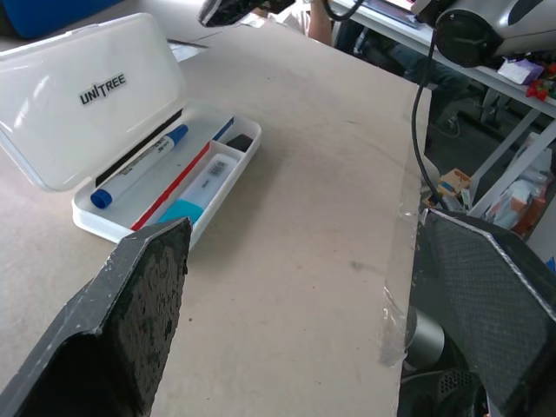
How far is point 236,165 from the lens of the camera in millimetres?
300

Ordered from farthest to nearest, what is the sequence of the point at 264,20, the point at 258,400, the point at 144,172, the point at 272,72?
the point at 264,20, the point at 272,72, the point at 144,172, the point at 258,400

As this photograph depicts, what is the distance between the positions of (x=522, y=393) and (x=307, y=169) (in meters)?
0.300

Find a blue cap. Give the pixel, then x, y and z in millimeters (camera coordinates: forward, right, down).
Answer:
(102, 199), at (242, -125, -8)

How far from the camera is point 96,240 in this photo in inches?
8.82

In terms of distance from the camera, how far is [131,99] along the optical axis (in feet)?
0.958

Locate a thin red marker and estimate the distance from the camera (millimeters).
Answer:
(175, 187), 278 millimeters

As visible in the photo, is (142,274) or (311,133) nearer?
(142,274)

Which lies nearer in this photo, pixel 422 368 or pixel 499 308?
pixel 499 308

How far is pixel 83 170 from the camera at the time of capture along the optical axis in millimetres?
242

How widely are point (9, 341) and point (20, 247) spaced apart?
0.198ft

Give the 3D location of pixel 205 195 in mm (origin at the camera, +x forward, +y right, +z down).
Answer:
(271, -58, -13)

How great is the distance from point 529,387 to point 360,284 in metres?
0.203

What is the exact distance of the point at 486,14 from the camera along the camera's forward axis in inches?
11.79

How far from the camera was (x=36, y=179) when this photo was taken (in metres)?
0.216

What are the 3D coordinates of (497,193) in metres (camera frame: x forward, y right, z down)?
(1.384, 0.892, -0.072)

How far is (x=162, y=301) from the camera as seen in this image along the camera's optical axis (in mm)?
79

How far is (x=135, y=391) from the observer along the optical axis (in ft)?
0.214

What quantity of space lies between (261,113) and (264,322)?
0.271 metres
